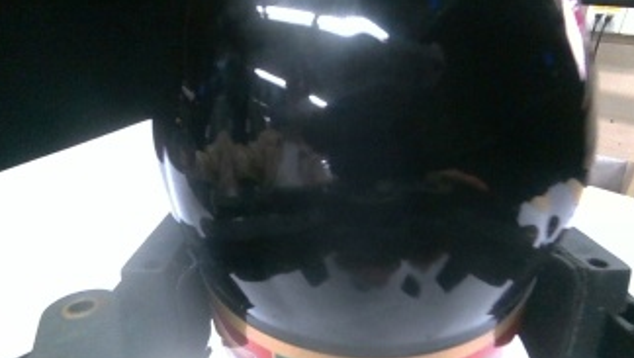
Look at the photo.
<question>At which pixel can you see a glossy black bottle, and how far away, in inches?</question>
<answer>370,145, 1.8 inches</answer>
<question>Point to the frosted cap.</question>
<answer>I can't find the frosted cap in this picture.</answer>
